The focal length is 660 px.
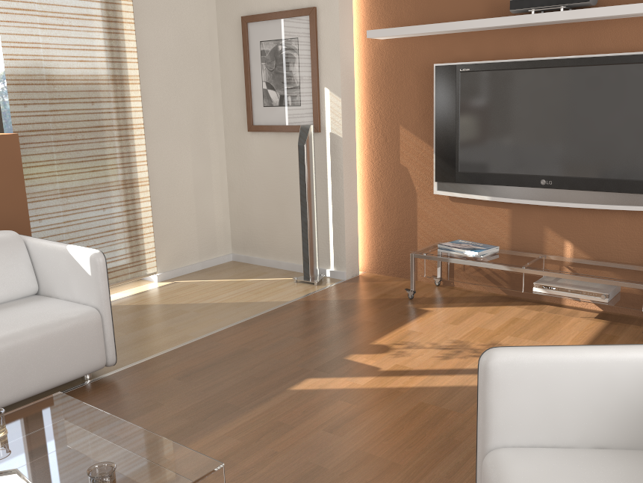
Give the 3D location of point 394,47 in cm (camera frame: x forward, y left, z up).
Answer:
(468, -52, 137)

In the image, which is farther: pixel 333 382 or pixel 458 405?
pixel 333 382

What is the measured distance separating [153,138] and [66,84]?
781mm

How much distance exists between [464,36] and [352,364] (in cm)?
232

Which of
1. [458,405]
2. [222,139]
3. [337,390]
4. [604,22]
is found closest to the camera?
[458,405]

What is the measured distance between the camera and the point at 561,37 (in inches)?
156

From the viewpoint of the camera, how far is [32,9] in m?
4.17

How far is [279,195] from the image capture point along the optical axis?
209 inches

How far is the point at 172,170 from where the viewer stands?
5.18 meters

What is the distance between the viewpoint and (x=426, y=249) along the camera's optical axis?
444 cm

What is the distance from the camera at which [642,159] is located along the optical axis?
3722 millimetres

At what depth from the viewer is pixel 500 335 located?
3.77 meters

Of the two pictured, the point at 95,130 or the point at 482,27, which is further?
the point at 95,130

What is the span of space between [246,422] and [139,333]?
142 centimetres

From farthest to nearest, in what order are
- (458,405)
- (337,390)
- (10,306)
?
1. (10,306)
2. (337,390)
3. (458,405)

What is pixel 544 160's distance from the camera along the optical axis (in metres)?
4.07

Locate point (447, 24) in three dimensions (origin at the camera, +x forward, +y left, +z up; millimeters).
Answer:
(4194, -803, 1380)

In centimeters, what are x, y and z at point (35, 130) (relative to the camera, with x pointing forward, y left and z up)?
(427, 182, 71)

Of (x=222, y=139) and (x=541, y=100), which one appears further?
(x=222, y=139)

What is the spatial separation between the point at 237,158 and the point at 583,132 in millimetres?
2768

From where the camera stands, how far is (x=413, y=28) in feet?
14.3

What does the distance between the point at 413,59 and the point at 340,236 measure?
1.39 metres

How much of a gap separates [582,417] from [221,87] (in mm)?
4316
